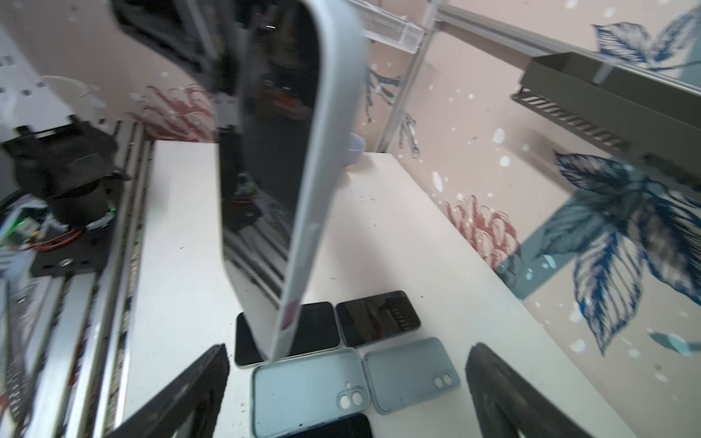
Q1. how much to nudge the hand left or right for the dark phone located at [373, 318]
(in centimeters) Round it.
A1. right by 4 cm

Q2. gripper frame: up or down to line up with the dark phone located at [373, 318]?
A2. down

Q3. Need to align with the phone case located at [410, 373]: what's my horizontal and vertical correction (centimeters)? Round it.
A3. right by 10 cm, down by 28 cm

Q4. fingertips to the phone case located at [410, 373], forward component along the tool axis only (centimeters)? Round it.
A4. approximately 17 cm

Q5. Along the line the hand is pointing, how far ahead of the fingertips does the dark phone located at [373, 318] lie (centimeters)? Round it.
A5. approximately 24 cm

